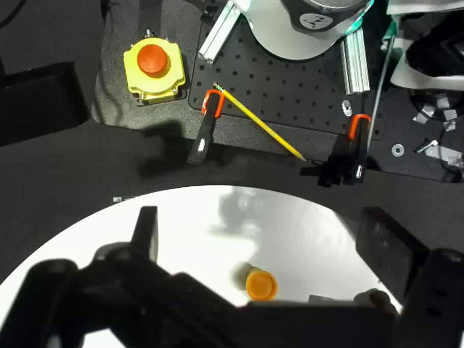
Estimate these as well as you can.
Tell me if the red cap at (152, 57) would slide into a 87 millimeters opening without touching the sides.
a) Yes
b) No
a

